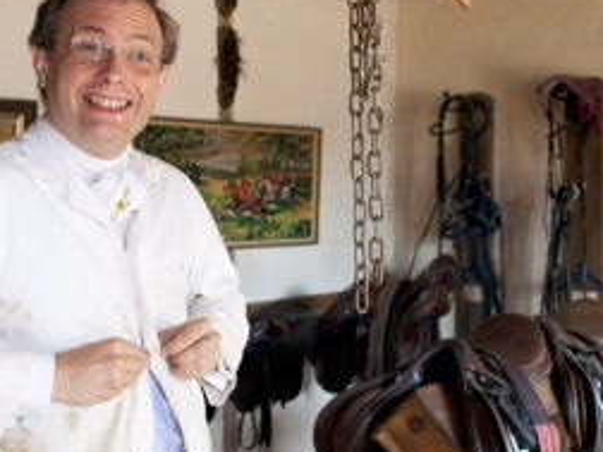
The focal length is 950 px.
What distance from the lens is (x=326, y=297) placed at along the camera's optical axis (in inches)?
181

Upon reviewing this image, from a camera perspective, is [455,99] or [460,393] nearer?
[460,393]

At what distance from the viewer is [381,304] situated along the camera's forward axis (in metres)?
3.84

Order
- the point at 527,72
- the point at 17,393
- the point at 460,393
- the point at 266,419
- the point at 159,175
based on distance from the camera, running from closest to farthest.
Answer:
1. the point at 17,393
2. the point at 159,175
3. the point at 460,393
4. the point at 266,419
5. the point at 527,72

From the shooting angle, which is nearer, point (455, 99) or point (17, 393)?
point (17, 393)

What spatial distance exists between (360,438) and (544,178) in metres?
2.33

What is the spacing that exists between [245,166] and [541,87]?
4.36 ft

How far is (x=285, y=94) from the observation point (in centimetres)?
440

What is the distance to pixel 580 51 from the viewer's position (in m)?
4.35

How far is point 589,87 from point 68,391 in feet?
10.7

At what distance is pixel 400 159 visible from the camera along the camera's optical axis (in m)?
5.01

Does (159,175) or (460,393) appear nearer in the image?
(159,175)

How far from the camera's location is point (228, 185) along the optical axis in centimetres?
409

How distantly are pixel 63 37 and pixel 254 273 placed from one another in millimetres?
2712

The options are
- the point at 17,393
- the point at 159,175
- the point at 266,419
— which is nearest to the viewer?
the point at 17,393

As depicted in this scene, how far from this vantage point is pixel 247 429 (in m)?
4.22

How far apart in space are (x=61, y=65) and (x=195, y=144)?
2.39 metres

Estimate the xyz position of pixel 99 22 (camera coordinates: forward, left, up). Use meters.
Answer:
(1.55, 0.33, 0.33)

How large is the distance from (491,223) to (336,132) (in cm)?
89

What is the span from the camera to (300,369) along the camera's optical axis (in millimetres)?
3874

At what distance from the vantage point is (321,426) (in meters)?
2.61

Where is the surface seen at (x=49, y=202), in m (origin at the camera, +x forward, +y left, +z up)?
(1.50, 0.40, 0.04)

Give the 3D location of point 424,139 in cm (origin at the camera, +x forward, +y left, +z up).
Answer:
(490, -63, 44)
